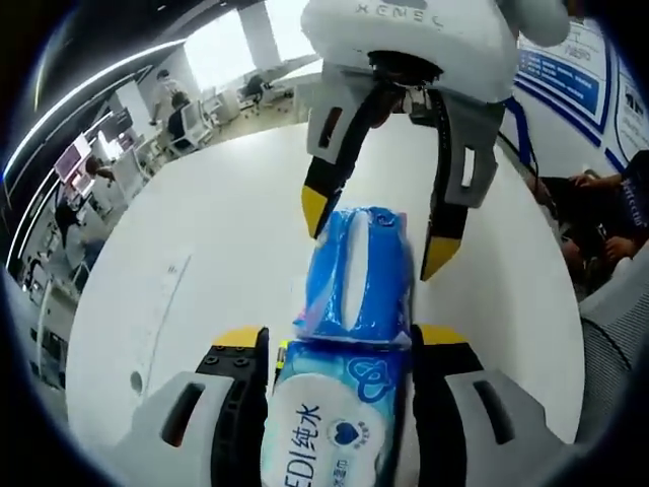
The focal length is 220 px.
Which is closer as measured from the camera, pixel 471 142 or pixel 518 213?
pixel 471 142

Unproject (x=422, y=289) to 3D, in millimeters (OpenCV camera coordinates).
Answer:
(89, 54, 200)

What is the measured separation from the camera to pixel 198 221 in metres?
0.346

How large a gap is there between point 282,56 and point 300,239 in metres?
4.708

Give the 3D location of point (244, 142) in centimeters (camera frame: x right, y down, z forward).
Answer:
(-25.6, -26.9, 54.2)

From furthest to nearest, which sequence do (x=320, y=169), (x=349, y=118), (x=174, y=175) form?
(x=174, y=175) > (x=320, y=169) > (x=349, y=118)

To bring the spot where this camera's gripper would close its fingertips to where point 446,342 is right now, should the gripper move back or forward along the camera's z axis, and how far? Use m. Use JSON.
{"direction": "back", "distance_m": 0.046}

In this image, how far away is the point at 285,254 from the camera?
0.260 meters

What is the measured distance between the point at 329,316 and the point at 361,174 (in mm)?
250

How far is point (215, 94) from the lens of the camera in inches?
126.79

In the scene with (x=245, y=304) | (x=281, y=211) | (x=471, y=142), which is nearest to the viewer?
(x=471, y=142)

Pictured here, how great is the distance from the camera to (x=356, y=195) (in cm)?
30.3

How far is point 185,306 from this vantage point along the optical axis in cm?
23.3

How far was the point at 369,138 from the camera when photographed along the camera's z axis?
0.410 m

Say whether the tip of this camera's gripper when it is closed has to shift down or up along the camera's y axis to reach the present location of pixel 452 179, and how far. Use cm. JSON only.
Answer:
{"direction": "up", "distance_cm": 8.0}

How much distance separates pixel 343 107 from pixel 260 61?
4.931m

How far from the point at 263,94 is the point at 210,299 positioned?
461.1 cm

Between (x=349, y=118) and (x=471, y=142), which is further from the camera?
(x=349, y=118)

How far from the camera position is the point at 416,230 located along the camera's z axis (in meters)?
0.247

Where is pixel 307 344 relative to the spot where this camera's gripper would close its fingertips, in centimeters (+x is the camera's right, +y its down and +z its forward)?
(-1.6, 2.8, 1.6)

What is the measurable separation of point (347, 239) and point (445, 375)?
13.5 centimetres

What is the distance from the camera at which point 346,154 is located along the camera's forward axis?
0.122 m

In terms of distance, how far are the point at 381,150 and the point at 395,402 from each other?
0.379 meters

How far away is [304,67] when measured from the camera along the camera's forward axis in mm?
2095

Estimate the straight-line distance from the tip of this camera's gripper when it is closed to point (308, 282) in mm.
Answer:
51

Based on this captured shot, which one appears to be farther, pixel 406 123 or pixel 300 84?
pixel 300 84

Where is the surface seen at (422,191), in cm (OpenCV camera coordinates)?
(12.7, -6.4, 28.7)
